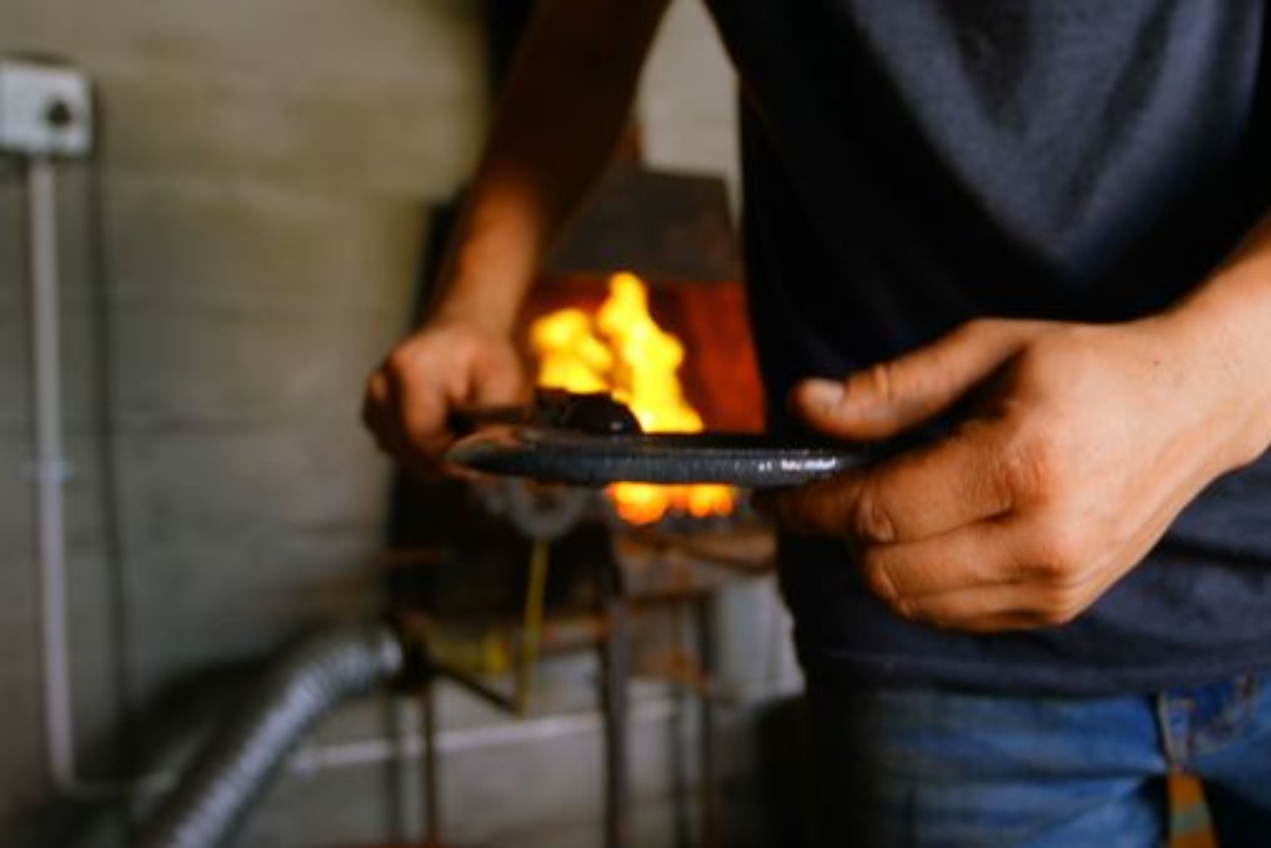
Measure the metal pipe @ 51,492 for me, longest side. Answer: 1.0 meters
